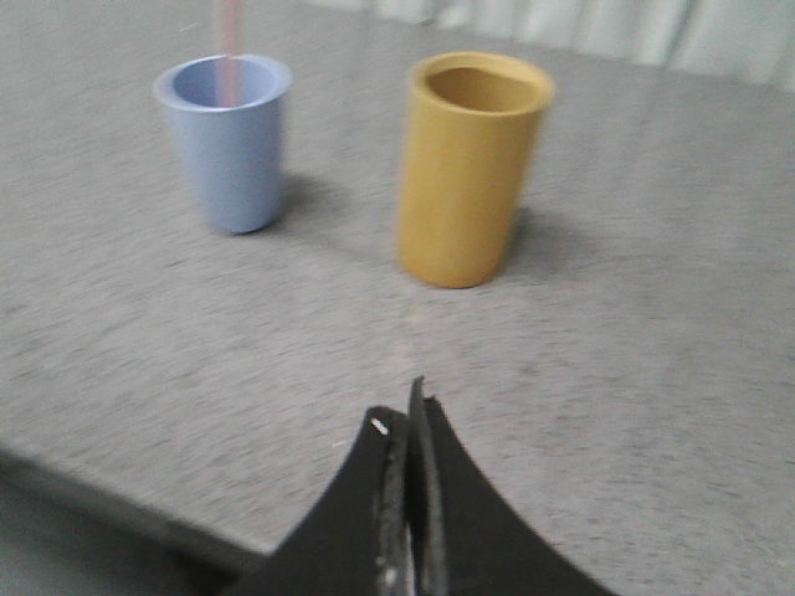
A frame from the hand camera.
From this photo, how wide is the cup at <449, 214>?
7.4 cm

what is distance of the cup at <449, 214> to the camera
37.5 cm

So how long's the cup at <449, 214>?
14.8 cm

